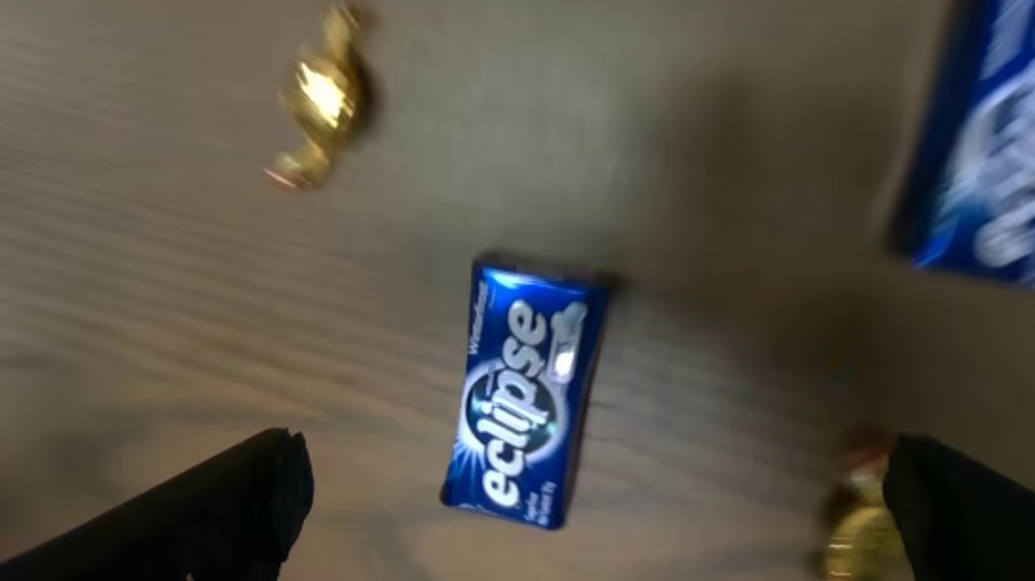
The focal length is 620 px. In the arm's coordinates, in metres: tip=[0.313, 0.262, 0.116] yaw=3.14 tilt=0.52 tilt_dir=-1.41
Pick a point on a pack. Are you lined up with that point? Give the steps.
Pack: at (523, 393)
Spot straight below the gripper: (670, 291)
Offset right in the image: about -0.051 m
Offset up in the image: about -0.034 m
Image right, in the arm's axes = (cos(yaw), sin(yaw)) = (cos(3.14), sin(3.14)) = (-1.000, 0.002)
Image up, in the arm's axes = (-sin(yaw), cos(yaw)) = (-0.002, -1.000)
Move = offset right * image right + offset up * image up = -0.051 * (-1.000, 0.002) + (-0.034) * (-0.002, -1.000) = (0.051, 0.034) m
Goal = tip + move = (0.313, 0.262) + (0.051, 0.034) = (0.364, 0.296) m
Distance to move = sqrt(0.051^2 + 0.034^2) = 0.061 m
Lined up (within 0.02 m)? 0.061 >= 0.02, so no
